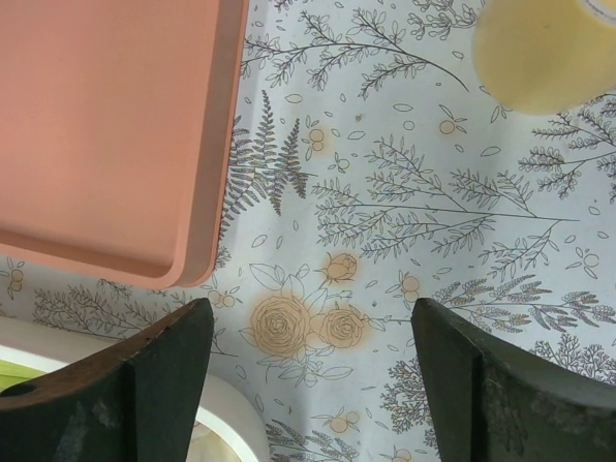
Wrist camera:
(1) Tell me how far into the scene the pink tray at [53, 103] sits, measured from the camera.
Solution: 28.5 centimetres
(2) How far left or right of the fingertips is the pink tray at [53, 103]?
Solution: 16.8 centimetres left
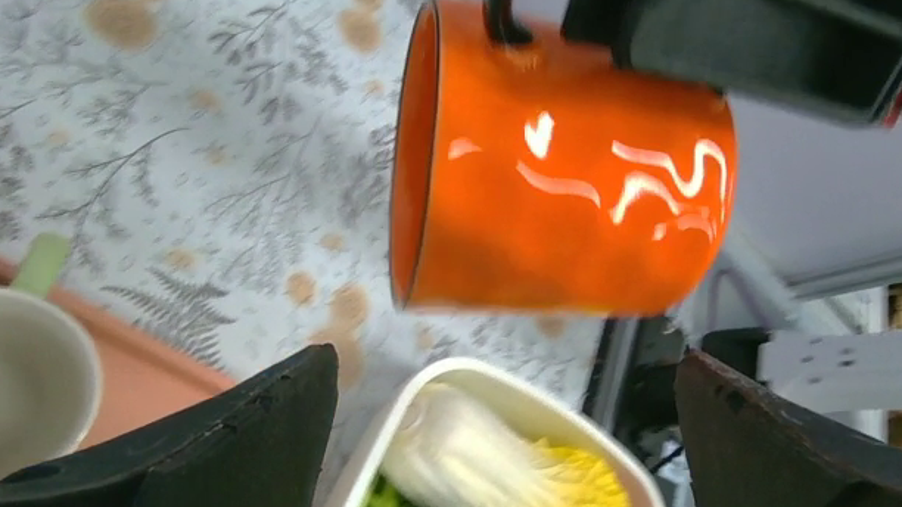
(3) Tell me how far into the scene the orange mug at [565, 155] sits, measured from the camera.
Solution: 14.9 centimetres
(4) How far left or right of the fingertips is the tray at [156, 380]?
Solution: 20.3 centimetres left
